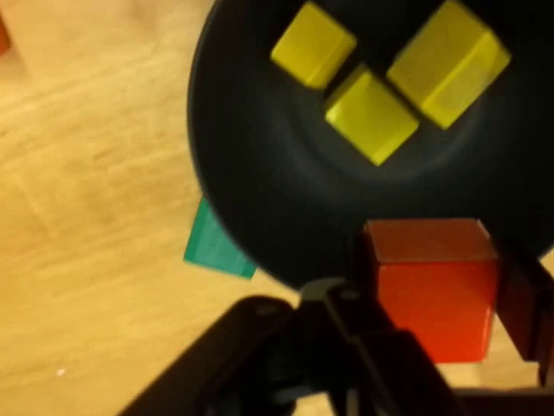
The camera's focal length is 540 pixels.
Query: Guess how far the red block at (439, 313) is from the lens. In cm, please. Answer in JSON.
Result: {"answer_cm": 14.8}
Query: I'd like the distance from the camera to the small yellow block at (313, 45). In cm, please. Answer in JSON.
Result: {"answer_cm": 23.0}
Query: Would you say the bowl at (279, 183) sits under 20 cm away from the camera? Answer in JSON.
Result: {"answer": false}
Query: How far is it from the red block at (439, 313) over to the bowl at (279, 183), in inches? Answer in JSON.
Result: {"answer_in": 5.3}
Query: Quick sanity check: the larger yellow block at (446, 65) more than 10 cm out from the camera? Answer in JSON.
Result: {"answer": true}
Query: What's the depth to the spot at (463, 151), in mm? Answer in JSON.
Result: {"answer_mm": 272}
